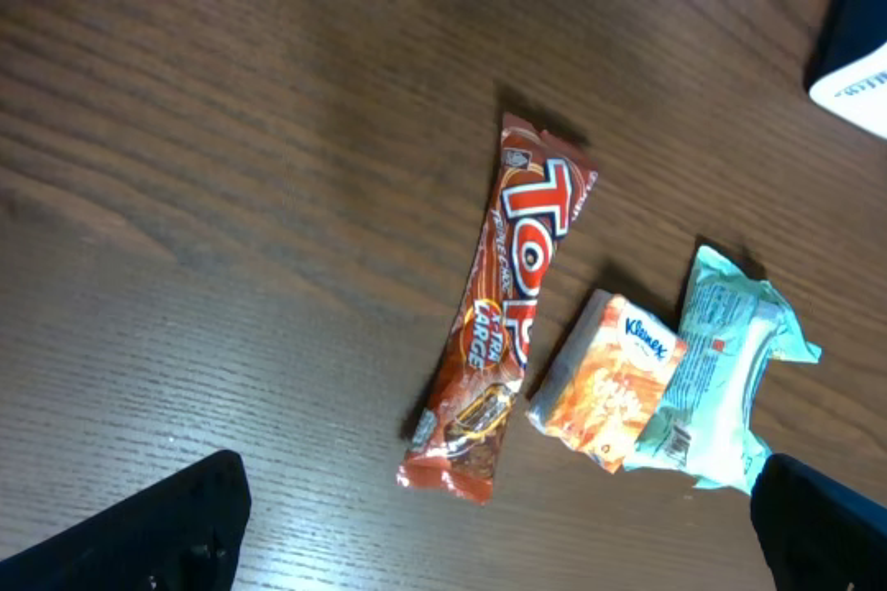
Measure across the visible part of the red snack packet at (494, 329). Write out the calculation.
True size ≈ 17.0 cm
Opposite edges: (447, 490), (553, 136)
Size in the image = √((553 − 447)² + (490 − 136)²) = 370 px
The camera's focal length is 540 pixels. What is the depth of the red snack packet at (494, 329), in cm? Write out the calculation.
Depth = focal length × true size / size in the image = 540 × 17.0 / 370 = 24.8 cm
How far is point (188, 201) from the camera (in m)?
0.22
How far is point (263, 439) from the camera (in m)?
0.24
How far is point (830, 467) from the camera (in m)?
0.34
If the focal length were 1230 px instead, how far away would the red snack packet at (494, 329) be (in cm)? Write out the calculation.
Depth = focal length × true size / size in the image = 1230 × 17.0 / 370 = 56.5 cm
